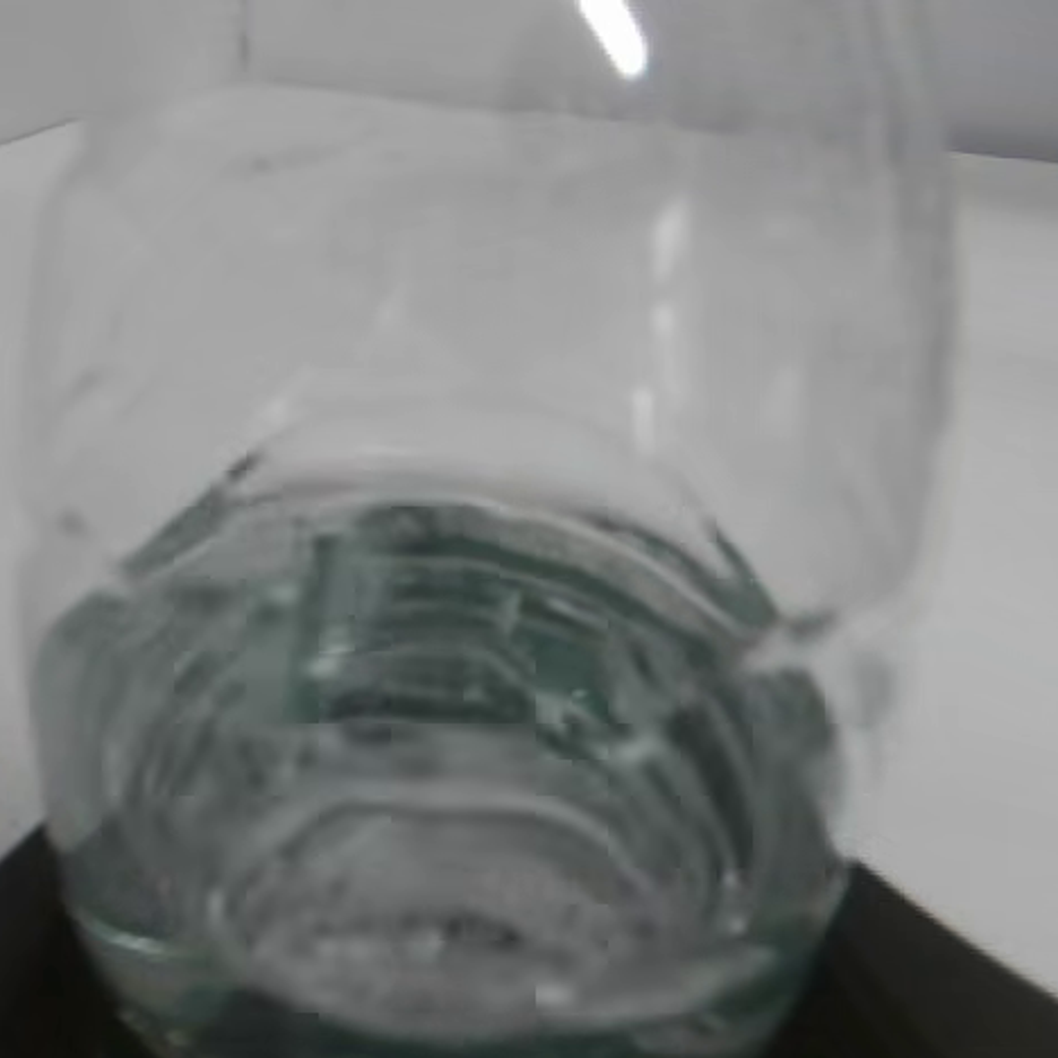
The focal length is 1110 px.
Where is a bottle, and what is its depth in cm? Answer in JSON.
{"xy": [489, 351], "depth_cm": 35.0}
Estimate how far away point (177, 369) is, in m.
0.329
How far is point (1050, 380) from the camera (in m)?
0.335
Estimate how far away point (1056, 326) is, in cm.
37.2
